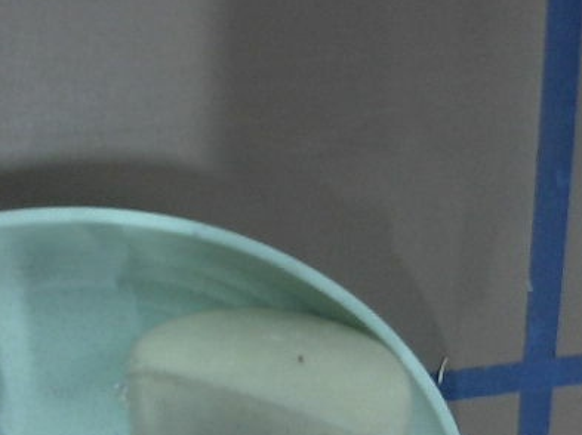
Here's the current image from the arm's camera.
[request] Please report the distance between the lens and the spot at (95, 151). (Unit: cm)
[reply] 16.0 cm.
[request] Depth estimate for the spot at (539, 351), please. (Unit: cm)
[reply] 19.9 cm.
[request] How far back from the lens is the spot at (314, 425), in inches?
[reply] 5.4 in.
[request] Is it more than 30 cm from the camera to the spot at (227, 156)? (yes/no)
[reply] No.
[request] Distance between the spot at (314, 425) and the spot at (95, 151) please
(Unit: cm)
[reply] 8.0 cm.
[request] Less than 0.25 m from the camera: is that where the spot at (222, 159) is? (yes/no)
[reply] Yes.
